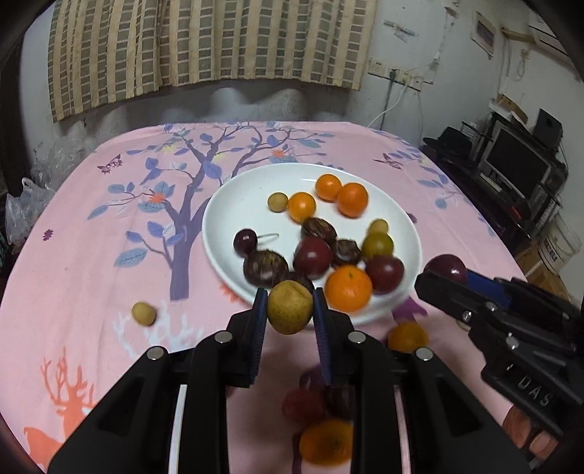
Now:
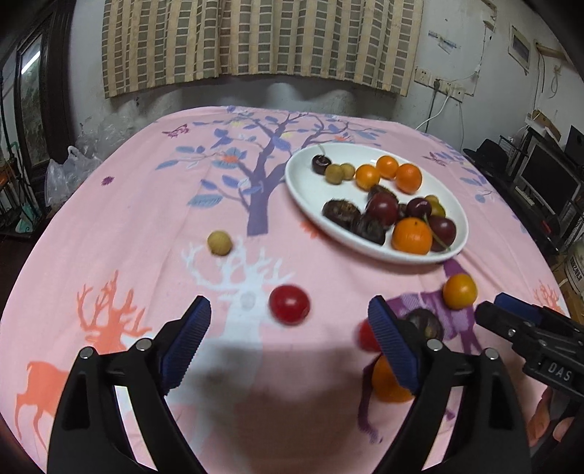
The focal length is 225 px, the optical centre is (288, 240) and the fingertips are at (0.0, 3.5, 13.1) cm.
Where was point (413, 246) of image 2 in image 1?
[348, 303]
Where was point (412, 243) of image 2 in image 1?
[346, 300]
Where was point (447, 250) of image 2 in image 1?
[393, 295]
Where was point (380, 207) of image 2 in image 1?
[309, 256]
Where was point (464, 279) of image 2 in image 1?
[411, 330]
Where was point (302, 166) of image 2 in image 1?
[223, 207]
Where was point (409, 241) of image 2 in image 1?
[342, 298]
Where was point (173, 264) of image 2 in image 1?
[108, 337]
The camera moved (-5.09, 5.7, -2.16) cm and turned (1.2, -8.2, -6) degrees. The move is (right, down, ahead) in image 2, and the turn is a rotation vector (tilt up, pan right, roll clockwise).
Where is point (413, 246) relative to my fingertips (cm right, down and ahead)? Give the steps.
Match in image 1: (348, 303)
Lens distortion: large, but it mostly cancels out here
With the camera's turn undone = (348, 303) rotated by (-1.2, 8.2, 6) degrees = (377, 319)
Shift in y = 319 - 246 = 73 px
Pixels from centre = 319 - 240 = 79 px
Depth = (focal length × move down - pixels from centre × move ahead) / shift = (225 × 5.7 - 79 × (-2.16)) / 73 = (1282.5 - (-170.64)) / 73 = 1453.14 / 73 = 19.9 cm
Right of the camera ≈ 12.4 cm
Down from the camera ≈ 0.7 cm
Offset = (right, down, depth) - fingertips = (12.4, 0.7, 19.9) - (0.0, 3.5, 13.1) = (12.4, -2.8, 6.8) cm
Would the fingertips close on that exact spot? no
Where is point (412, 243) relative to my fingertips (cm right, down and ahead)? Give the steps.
Match in image 1: (346, 300)
Lens distortion: large, but it mostly cancels out here
With the camera's turn undone = (346, 300) rotated by (-1.2, 8.2, 6) degrees = (375, 316)
Shift in y = 316 - 243 = 73 px
Pixels from centre = 316 - 240 = 76 px
Depth = (focal length × move down - pixels from centre × move ahead) / shift = (225 × 5.7 - 76 × (-2.16)) / 73 = (1282.5 - (-164.16)) / 73 = 1446.66 / 73 = 19.8 cm
Right of the camera ≈ 12.3 cm
Down from the camera ≈ 0.4 cm
Offset = (right, down, depth) - fingertips = (12.3, 0.4, 19.8) - (0.0, 3.5, 13.1) = (12.3, -3.1, 6.7) cm
Would the fingertips close on that exact spot? no
